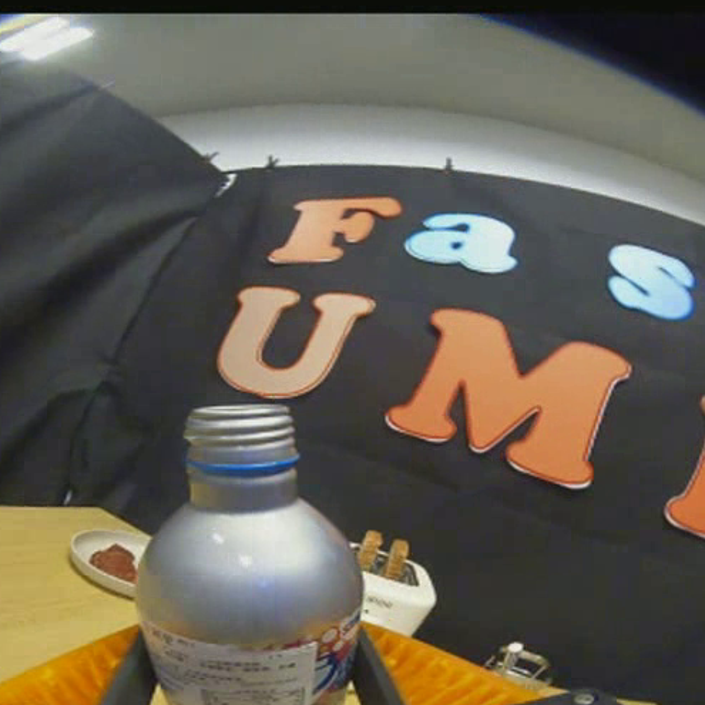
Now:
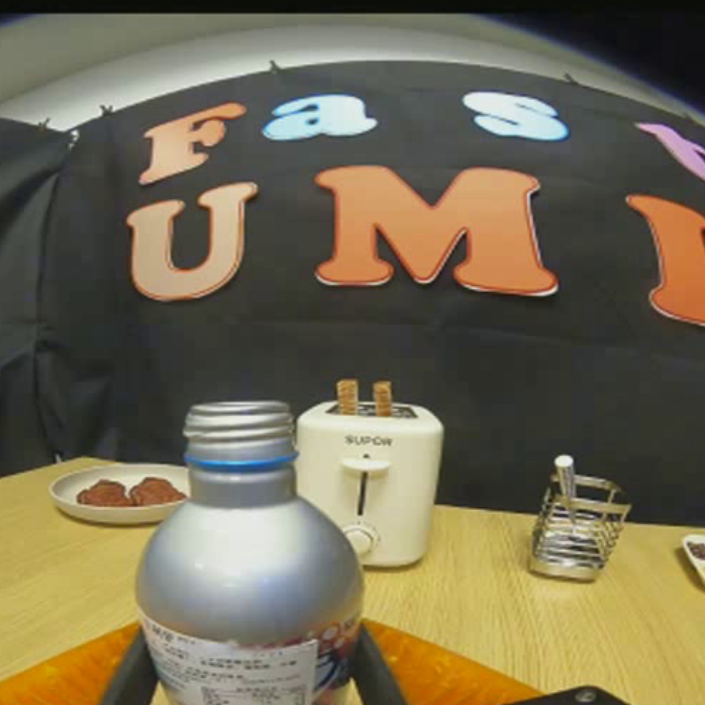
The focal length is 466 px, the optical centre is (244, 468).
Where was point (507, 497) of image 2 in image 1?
hidden
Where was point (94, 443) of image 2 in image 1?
[108, 492]
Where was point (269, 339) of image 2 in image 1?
[316, 458]
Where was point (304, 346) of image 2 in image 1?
[343, 479]
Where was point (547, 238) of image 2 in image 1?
[607, 432]
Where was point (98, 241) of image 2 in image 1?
[203, 306]
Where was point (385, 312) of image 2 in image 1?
[430, 469]
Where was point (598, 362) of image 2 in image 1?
[596, 563]
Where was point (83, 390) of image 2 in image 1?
[124, 441]
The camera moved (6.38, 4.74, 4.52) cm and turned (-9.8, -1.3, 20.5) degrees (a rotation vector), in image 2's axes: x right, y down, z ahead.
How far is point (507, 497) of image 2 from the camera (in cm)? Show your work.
In image 1: hidden, so can't triangulate
Depth: about 66.3 cm
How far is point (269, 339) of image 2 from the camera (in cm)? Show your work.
In image 1: (316, 458)
Lens distortion: too large to triangulate
Depth: about 77.5 cm
